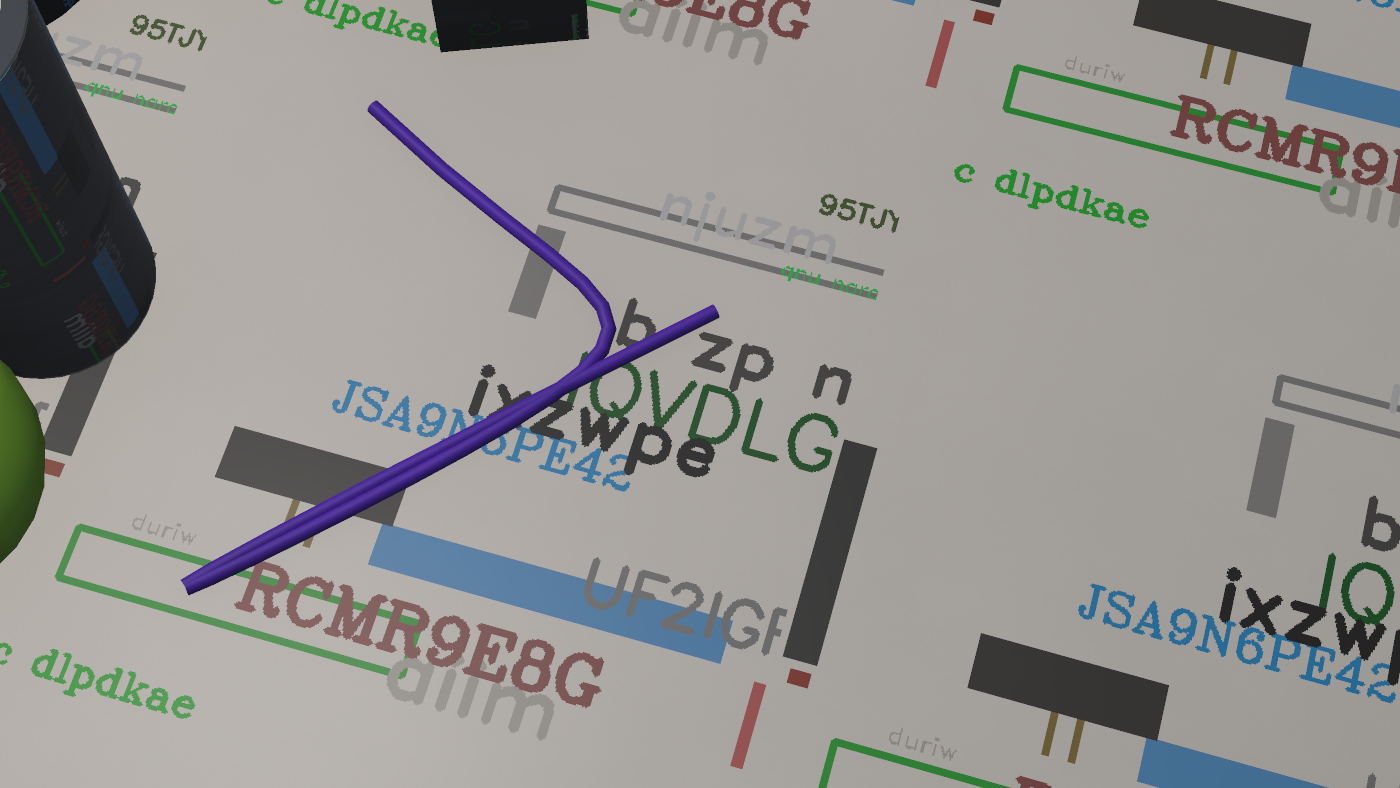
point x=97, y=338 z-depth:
561 mm
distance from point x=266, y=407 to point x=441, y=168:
78 mm
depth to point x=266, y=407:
572 mm
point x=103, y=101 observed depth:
604 mm
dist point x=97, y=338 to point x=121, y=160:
60 mm
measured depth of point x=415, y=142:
596 mm
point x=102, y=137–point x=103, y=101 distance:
11 mm
